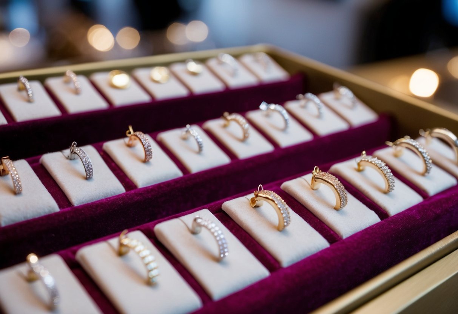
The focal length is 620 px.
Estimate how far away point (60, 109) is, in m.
0.249
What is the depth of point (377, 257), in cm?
19.8
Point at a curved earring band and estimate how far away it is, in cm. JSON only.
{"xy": [141, 253], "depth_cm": 16.8}
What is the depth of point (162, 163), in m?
0.224
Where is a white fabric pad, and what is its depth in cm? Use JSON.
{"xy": [207, 255], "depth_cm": 18.2}
